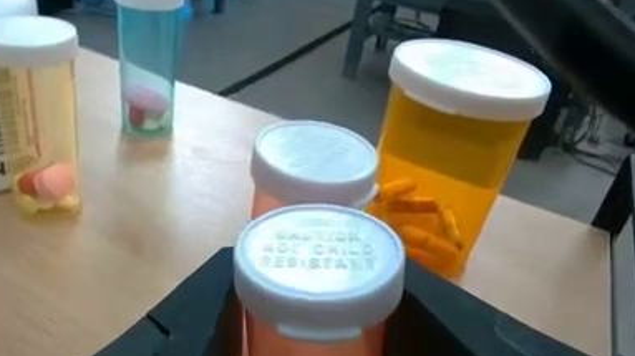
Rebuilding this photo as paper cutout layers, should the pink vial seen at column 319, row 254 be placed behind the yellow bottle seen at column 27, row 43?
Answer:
No
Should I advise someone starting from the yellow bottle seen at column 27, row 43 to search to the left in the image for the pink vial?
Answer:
No
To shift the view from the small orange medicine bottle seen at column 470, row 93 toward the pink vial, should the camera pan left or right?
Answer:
Left
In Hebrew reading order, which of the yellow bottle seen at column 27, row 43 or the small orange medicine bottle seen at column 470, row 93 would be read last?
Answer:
The yellow bottle
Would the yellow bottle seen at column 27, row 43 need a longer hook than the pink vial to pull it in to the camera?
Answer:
Yes
